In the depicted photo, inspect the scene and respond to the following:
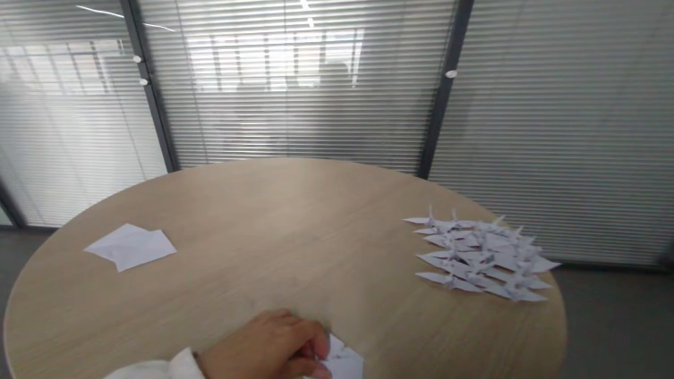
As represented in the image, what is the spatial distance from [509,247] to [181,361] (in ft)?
1.631

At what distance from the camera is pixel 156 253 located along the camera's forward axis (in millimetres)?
430

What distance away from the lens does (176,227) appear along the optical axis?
502 millimetres

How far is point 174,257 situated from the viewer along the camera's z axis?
17.00 inches

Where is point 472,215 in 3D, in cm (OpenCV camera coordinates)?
(24.5, 6.0, 61.3)

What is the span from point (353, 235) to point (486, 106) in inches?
35.49

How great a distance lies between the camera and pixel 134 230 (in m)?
0.476

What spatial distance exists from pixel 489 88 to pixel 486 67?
93 millimetres

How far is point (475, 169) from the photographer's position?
3.988 ft

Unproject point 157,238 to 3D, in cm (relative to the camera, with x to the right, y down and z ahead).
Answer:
(-31.7, 11.7, 46.4)

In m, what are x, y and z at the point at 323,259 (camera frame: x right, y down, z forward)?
(-0.025, 0.143, 0.465)

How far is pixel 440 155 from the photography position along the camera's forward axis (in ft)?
3.970

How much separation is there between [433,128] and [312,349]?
105.5 cm

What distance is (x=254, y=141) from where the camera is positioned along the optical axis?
6.838 feet

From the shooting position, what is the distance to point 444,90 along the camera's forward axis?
3.464ft

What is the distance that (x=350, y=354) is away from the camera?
326 mm

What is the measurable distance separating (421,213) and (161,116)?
1092mm

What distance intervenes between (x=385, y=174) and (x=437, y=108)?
18.86 inches
